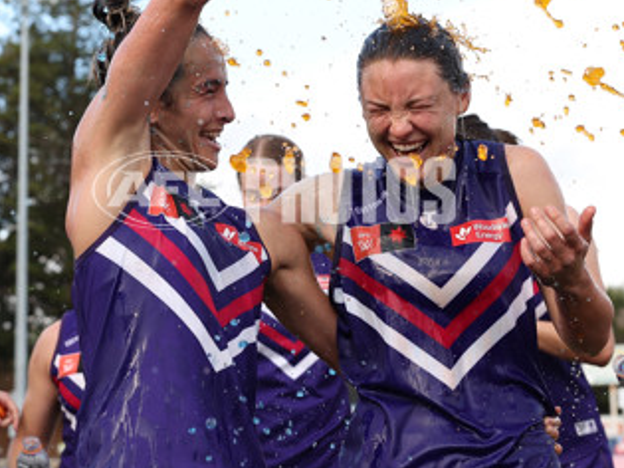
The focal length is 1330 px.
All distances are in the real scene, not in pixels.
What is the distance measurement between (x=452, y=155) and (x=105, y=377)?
1.26 m

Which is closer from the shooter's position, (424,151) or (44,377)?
(424,151)

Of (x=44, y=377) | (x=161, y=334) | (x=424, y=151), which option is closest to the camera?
(x=161, y=334)

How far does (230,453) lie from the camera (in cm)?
333

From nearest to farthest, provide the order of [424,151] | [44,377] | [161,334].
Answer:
1. [161,334]
2. [424,151]
3. [44,377]

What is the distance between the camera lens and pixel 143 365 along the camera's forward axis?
130 inches

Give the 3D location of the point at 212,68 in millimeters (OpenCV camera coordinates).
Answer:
(-286, -478, 3822)

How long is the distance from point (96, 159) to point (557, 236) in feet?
3.93

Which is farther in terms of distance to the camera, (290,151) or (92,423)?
(290,151)

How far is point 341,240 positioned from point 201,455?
887mm

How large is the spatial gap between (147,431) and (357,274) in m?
0.88

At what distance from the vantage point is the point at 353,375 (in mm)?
3874

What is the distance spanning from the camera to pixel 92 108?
353 cm

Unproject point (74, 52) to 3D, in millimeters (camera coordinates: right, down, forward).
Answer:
(-8021, -6114, 44504)

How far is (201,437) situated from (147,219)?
58cm

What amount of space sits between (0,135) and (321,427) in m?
39.4

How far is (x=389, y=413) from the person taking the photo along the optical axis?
3726mm

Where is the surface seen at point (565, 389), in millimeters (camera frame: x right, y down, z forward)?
(1189, 729, 6303)

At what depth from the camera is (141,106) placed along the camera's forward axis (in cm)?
338

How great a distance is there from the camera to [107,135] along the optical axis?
11.2ft

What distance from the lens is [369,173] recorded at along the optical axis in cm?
402

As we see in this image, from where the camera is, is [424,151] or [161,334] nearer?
[161,334]

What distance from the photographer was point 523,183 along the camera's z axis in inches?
152
